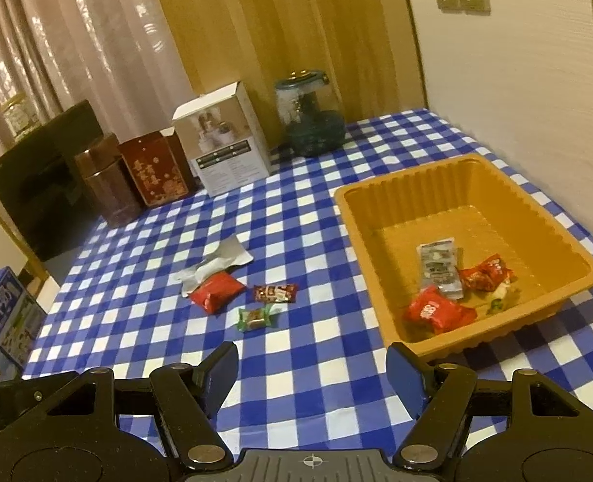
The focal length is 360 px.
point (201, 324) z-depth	44.1 cm
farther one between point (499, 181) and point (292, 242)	Point (292, 242)
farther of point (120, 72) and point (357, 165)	Point (120, 72)
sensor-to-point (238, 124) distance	64.2 cm
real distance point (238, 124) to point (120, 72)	116.0 cm
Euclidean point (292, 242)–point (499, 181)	29.2 cm
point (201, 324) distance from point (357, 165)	39.2 cm
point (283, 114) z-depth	68.1 cm
